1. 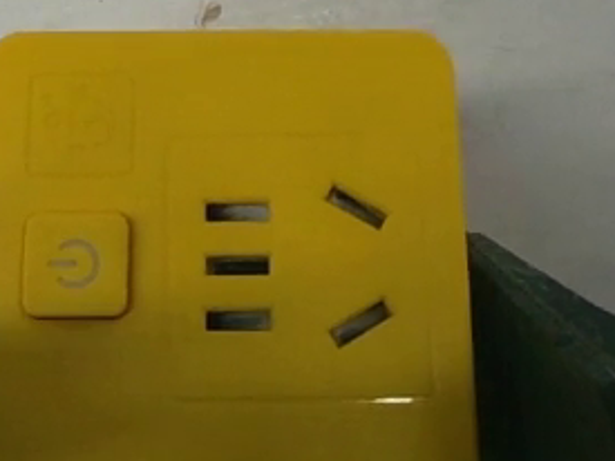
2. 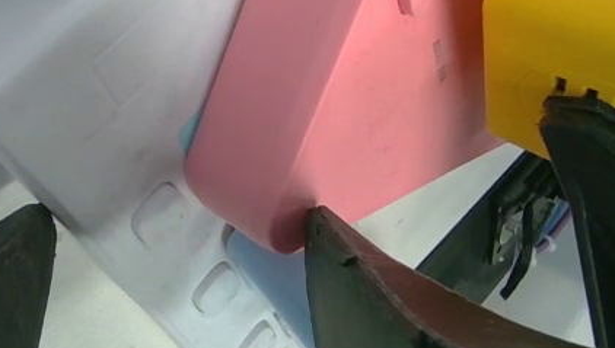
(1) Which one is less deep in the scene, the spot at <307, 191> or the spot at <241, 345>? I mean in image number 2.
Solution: Between the spot at <307, 191> and the spot at <241, 345>, the one more in the foreground is the spot at <307, 191>.
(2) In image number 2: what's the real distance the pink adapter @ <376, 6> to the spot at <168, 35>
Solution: Measured point to point, the pink adapter @ <376, 6> and the spot at <168, 35> are 4.3 centimeters apart.
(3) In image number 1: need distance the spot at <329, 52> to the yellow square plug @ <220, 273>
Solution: distance from the spot at <329, 52> to the yellow square plug @ <220, 273> is roughly 3.0 centimeters
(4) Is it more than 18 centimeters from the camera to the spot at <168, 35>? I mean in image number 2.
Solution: no
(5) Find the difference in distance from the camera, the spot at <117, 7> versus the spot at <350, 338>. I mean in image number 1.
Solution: Subtracting the depth of the spot at <350, 338> from that of the spot at <117, 7> gives 7.8 centimeters.
